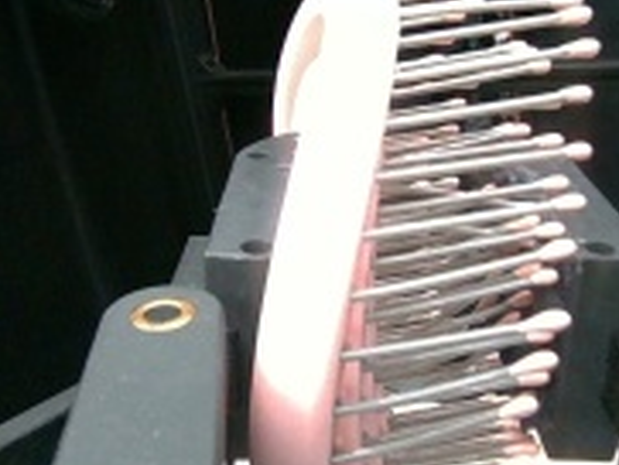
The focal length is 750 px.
camera distance: the spot at (237, 22) less than the spot at (326, 237)?
1. Yes 2. No
2
How much distance separates the camera from the spot at (545, 374)?
1. 0.17 m 2. 0.04 m 3. 0.08 m 4. 0.36 m
3
camera to the spot at (53, 312) distance pls
1. 0.38 m 2. 1.37 m 3. 0.73 m
2
how far away is the spot at (189, 336) from the spot at (237, 22)
1. 1.44 m 2. 2.35 m
1
Please tell me the depth of the spot at (138, 63) as seen from the camera.
1. 2.18 m 2. 1.45 m
2
